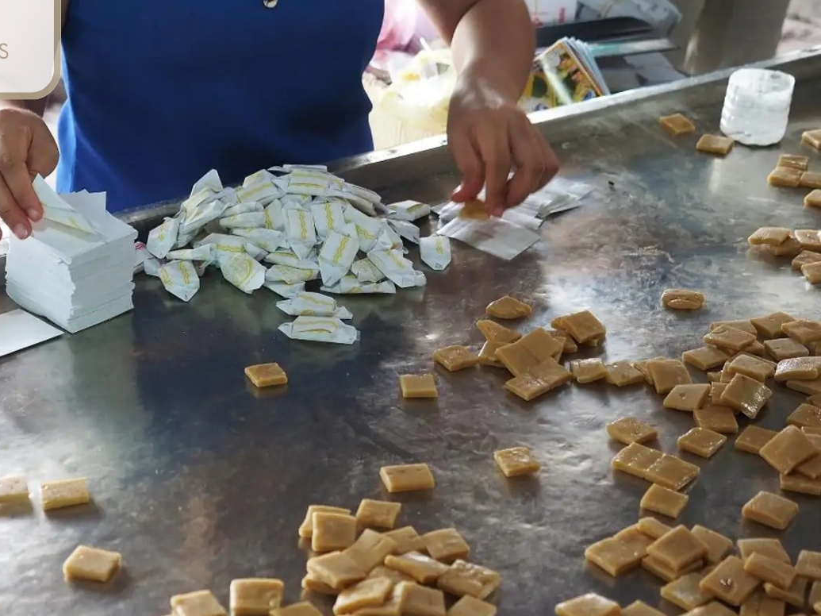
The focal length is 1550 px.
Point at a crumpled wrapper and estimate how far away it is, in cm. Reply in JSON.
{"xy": [320, 329], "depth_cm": 106.9}
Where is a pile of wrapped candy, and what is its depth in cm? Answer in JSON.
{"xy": [296, 243], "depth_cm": 114.2}
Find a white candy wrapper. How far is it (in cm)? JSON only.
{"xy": [491, 236], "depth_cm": 120.1}
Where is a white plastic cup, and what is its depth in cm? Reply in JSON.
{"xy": [757, 106], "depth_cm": 137.0}
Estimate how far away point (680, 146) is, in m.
1.366
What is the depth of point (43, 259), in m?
1.057
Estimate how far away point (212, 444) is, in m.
0.972
